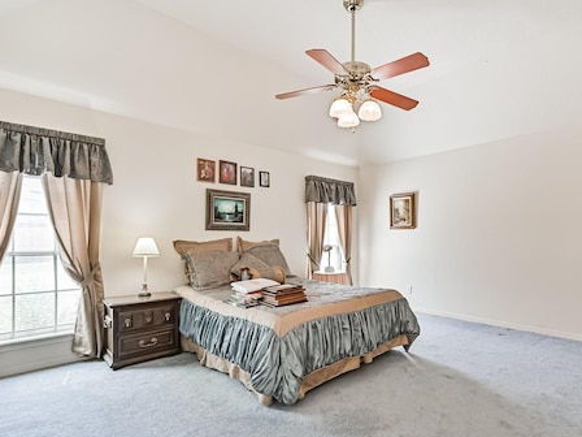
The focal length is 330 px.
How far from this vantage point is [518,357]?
10.2 feet

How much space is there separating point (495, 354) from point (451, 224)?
2104mm

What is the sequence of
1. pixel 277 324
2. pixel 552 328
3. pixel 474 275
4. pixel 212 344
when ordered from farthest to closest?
pixel 474 275 > pixel 552 328 > pixel 212 344 > pixel 277 324

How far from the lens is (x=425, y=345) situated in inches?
141

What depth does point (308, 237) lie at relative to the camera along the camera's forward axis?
5381mm

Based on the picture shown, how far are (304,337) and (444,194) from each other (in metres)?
3.56

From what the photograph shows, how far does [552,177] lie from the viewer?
383 centimetres

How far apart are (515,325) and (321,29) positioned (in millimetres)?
4217

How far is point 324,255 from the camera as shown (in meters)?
5.85

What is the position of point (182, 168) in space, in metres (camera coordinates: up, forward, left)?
(0.59, 4.20, 1.28)

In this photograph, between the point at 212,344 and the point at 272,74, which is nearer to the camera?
the point at 212,344

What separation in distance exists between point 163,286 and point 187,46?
8.42ft

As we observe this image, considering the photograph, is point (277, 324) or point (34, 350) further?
point (34, 350)

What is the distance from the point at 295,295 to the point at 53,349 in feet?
7.85

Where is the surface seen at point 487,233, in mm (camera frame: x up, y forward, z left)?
(-215, 4398, -2774)

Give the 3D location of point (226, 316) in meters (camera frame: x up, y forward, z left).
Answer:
(-0.85, 2.87, 0.54)

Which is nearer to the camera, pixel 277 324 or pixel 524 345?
pixel 277 324

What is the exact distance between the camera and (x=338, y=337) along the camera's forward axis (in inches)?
107

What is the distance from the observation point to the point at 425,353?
3.33 metres

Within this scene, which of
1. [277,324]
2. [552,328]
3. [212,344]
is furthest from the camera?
[552,328]

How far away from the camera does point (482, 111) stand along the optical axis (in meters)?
4.09

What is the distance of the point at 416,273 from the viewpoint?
5226 millimetres

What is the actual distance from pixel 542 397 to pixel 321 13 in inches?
140
